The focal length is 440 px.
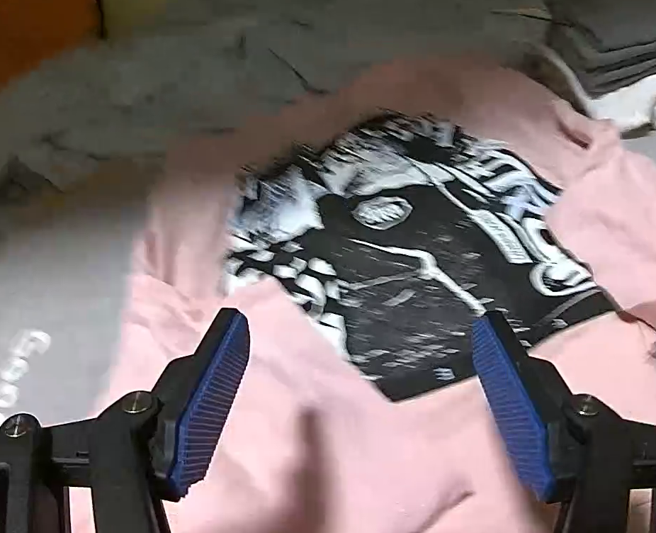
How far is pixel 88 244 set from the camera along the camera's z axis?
1.212ft

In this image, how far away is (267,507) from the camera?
13.9 cm

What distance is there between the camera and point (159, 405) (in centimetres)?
8.0

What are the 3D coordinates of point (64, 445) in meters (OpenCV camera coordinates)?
(-0.054, 0.038, 0.072)

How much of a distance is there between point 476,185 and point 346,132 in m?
0.189

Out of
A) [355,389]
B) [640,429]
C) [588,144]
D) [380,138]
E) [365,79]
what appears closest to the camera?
[640,429]

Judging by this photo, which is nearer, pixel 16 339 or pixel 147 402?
pixel 147 402

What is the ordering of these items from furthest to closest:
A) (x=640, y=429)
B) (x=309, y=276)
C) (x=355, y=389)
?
1. (x=309, y=276)
2. (x=355, y=389)
3. (x=640, y=429)

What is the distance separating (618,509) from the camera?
0.158 ft

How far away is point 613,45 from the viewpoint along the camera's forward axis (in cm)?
29.4

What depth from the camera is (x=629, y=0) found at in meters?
0.314

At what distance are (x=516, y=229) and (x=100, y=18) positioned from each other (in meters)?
1.113

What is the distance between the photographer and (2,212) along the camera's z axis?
0.534 m

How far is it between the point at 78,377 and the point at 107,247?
168 millimetres

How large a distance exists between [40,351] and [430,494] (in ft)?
0.827

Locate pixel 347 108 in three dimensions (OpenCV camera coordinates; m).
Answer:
(0.022, -0.189, 0.498)

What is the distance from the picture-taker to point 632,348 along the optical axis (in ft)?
0.490

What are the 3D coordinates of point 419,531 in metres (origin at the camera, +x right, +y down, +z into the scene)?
(0.028, 0.089, 0.124)

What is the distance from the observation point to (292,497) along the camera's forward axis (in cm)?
14.1

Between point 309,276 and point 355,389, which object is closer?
point 355,389

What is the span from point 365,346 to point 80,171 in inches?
22.73

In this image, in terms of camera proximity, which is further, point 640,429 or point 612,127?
point 612,127

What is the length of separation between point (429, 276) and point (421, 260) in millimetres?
16
